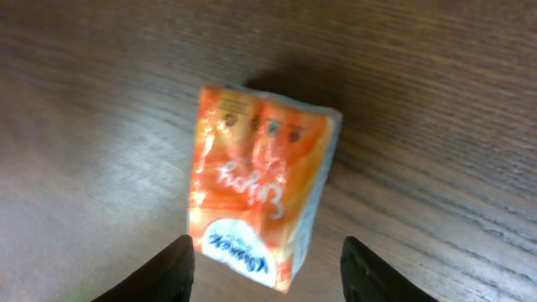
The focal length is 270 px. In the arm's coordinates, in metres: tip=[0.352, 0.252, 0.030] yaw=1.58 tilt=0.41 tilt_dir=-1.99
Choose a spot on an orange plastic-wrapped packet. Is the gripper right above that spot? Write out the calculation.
Orange plastic-wrapped packet: at (267, 134)
Where the gripper would land: (272, 239)
Gap right in the picture ~ -0.002 m
Gap up in the picture ~ 0.039 m
Picture right, in the arm's axes = (cos(yaw), sin(yaw)) = (cos(1.58), sin(1.58)) = (-0.009, 1.000)
Picture up, in the arm's axes = (-sin(yaw), cos(yaw)) = (-1.000, -0.009)
Move = gap right * picture right + gap up * picture up = -0.002 * (-0.009, 1.000) + 0.039 * (-1.000, -0.009) = (-0.039, -0.002) m
Target = tip + move = (0.352, 0.252) + (-0.039, -0.002) = (0.313, 0.250) m
Length of the move = sqrt((-0.039)**2 + (-0.002)**2) = 0.039 m
Lined up (within 0.02 m)? 0.039 >= 0.02, so no
